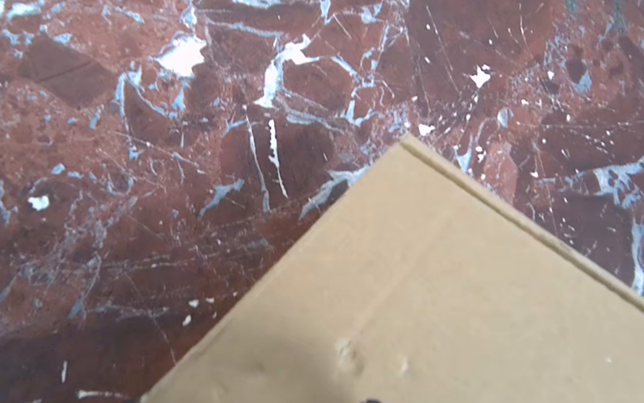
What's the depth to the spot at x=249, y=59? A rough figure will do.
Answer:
7 inches.
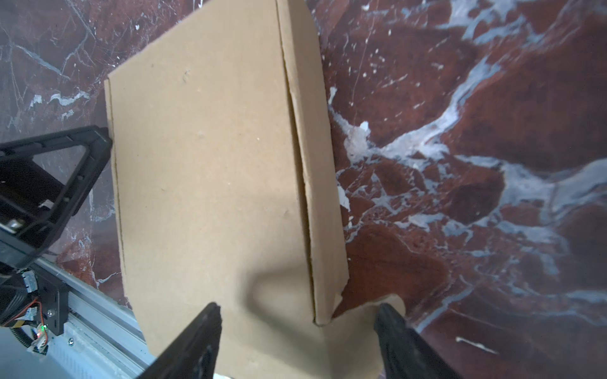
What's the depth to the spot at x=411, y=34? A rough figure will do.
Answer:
5 inches.
